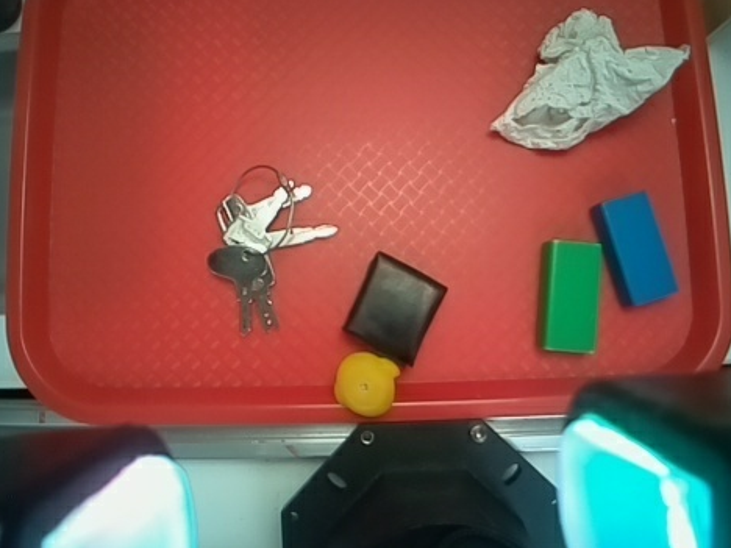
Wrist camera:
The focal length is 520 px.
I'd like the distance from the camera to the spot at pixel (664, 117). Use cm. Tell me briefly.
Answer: From where the picture was taken, the spot at pixel (664, 117) is about 30.0 cm away.
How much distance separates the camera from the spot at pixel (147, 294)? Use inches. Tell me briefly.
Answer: Looking through the camera, the spot at pixel (147, 294) is about 11.6 in away.
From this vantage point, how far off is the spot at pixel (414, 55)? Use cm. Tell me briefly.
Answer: Seen from the camera, the spot at pixel (414, 55) lies at a depth of 30.6 cm.
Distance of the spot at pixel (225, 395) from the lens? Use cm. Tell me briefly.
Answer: From the viewpoint of this photo, the spot at pixel (225, 395) is 28.4 cm away.
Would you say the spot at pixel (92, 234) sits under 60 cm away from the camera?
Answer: Yes.
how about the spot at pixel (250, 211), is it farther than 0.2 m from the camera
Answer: Yes.
